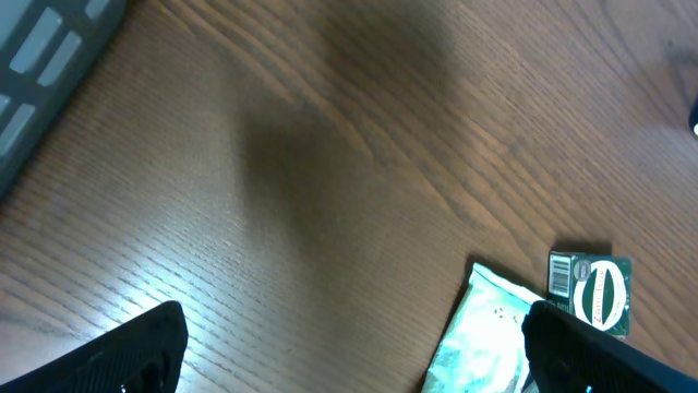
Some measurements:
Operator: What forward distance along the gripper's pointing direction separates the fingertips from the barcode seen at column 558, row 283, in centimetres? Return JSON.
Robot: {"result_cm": 15.0}
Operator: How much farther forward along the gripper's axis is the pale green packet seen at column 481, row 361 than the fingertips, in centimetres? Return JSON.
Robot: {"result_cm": 9.6}
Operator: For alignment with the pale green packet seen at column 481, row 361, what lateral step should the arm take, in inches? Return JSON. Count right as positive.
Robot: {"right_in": 3.5}
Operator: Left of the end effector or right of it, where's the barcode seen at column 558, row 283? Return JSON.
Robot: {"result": "right"}
